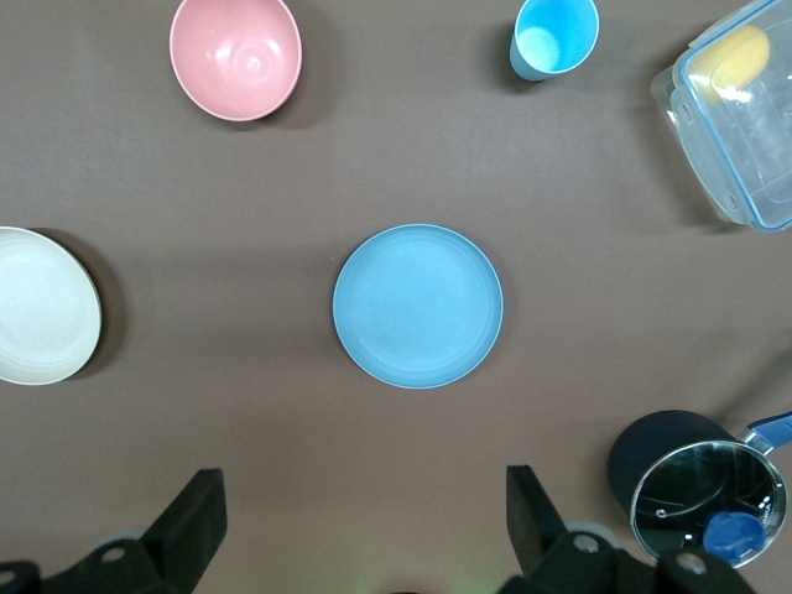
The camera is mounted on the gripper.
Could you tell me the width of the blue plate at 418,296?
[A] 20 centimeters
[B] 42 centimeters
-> A
